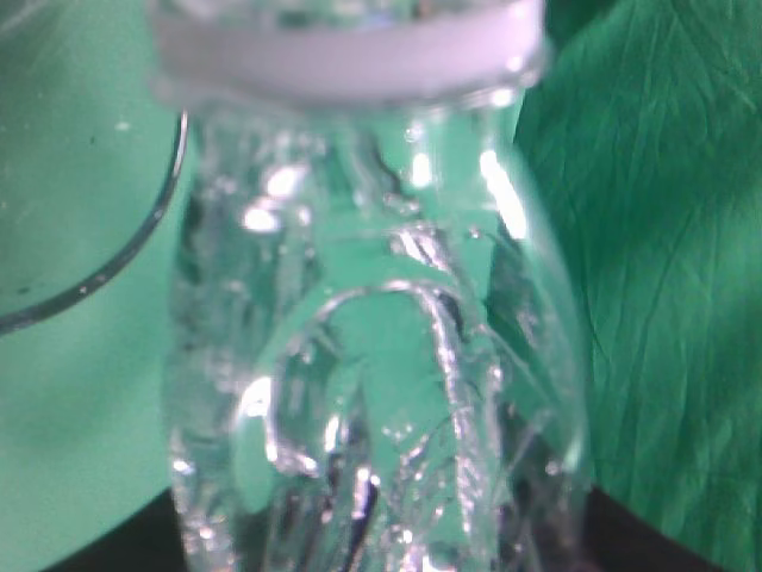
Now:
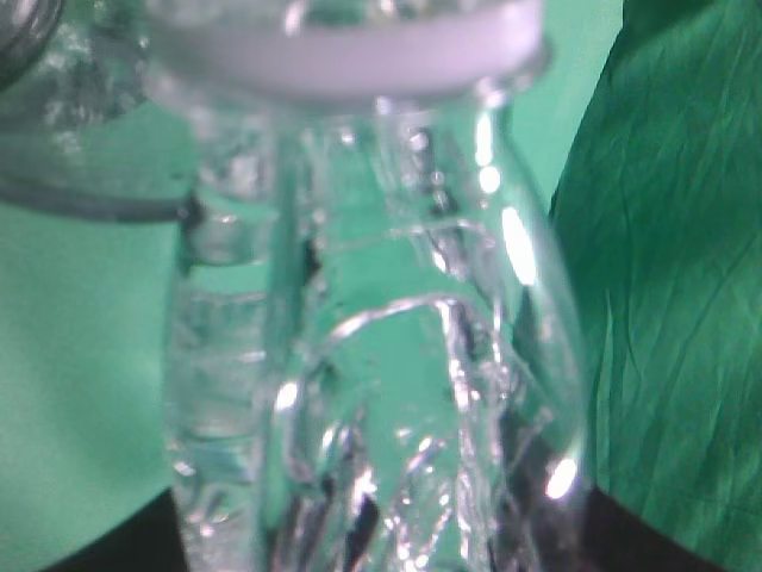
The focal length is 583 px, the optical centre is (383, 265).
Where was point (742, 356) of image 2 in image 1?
[700, 327]
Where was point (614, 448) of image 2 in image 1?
[595, 435]
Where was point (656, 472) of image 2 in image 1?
[637, 451]
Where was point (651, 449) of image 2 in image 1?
[630, 430]
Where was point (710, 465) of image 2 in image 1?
[686, 436]
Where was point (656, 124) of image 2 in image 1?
[588, 118]
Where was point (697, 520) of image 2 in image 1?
[682, 492]
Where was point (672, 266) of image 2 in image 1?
[622, 251]
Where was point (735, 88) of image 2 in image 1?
[656, 72]
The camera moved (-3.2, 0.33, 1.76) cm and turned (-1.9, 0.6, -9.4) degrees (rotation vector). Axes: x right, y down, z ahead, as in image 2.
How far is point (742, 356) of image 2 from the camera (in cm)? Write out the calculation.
Same point in image 1: (700, 327)
Lens distortion: small
With the camera's turn undone = (700, 327) rotated by (1.9, -0.6, 9.4) degrees = (678, 357)
Shift in x = 678 - 742 = -64 px
Pixels from centre = 678 - 383 = 295 px
Depth = (focal length * move right - pixels from centre * move ahead) / shift = (583 * (-3.2) - 295 * 1.76) / (-64) = (-1865.6 - 519.2) / (-64) = -2384.8 / (-64) = 37.3 cm
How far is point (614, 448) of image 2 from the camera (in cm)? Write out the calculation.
Same point in image 1: (595, 435)
Lens distortion: small
With the camera's turn undone = (595, 435) rotated by (1.9, -0.6, 9.4) degrees = (557, 445)
Shift in x = 557 - 614 = -57 px
Pixels from centre = 557 - 383 = 174 px
Depth = (focal length * move right - pixels from centre * move ahead) / shift = (583 * (-3.2) - 174 * 1.76) / (-57) = (-1865.6 - 306.24) / (-57) = -2171.84 / (-57) = 38.1 cm
